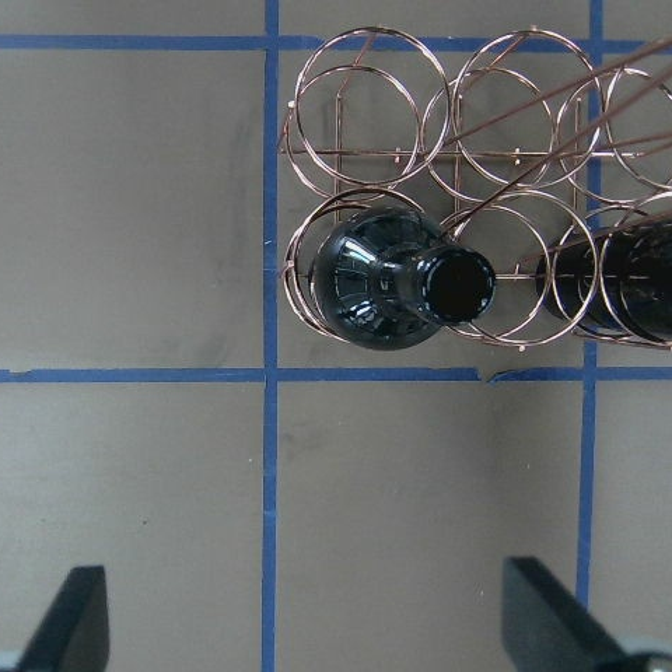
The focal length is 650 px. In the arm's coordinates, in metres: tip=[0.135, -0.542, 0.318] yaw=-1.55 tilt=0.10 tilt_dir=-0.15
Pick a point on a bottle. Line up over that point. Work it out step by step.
Bottle: pixel (391, 280)
Where the gripper would land: (263, 416)
Offset right in the image ≈ 0.050 m
Offset up in the image ≈ 0.083 m
Image right, in the arm's axes = (cos(yaw), sin(yaw)) = (cos(-1.55), sin(-1.55)) = (0.021, -1.000)
Image up, in the arm's axes = (-sin(yaw), cos(yaw)) = (1.000, 0.021)
Move = offset right × image right + offset up × image up = 0.050 × (0.021, -1.000) + 0.083 × (1.000, 0.021) = (0.084, -0.048) m
Goal = tip + move = (0.135, -0.542) + (0.084, -0.048) = (0.219, -0.590) m
Distance to move = √(0.084² + (-0.048)²) = 0.097 m
Lined up before the move (within 0.02 m)? 0.097 ≥ 0.02, so no
